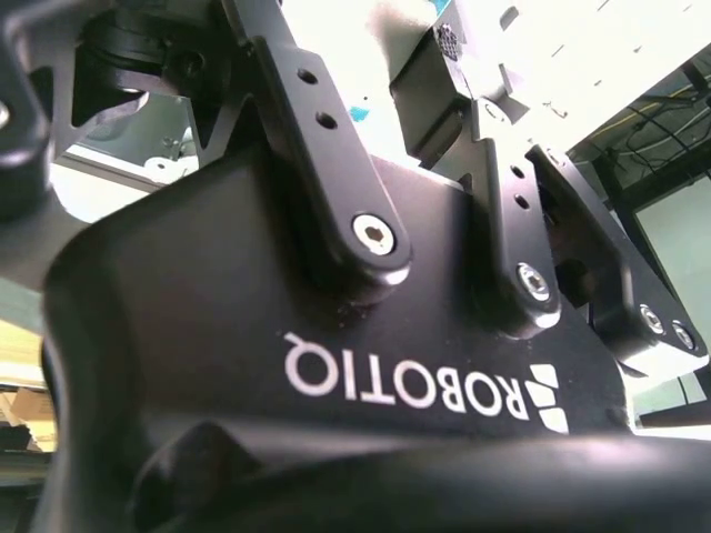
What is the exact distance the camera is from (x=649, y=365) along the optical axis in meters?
0.111

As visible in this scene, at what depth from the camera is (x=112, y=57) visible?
0.107 meters

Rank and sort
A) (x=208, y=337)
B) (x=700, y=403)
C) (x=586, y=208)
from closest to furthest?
(x=208, y=337) < (x=586, y=208) < (x=700, y=403)

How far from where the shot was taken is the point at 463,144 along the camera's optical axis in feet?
0.421

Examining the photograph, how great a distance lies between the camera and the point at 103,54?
4.18 inches

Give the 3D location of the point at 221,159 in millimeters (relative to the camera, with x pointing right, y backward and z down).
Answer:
(-25, -83, -20)

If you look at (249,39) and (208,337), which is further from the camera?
(249,39)

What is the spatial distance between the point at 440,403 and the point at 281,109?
0.061 m

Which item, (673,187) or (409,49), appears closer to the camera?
(409,49)

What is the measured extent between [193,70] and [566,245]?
11.5 cm

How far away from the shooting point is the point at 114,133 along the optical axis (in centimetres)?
24.9

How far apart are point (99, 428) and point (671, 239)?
1969 mm

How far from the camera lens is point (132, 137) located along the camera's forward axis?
251 millimetres

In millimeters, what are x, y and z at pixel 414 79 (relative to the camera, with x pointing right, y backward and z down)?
(22, -152, -64)

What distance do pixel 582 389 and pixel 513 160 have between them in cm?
6.0

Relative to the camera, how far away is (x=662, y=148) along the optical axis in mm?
1689

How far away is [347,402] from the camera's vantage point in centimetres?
6.5

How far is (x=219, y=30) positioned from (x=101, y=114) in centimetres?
4.0

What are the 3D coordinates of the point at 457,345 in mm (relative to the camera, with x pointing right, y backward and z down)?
(19, -81, 15)

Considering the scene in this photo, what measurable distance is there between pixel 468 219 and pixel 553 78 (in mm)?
361

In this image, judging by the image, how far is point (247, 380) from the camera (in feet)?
0.197

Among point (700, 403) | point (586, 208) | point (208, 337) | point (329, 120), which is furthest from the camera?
point (700, 403)

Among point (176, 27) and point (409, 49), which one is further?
point (409, 49)
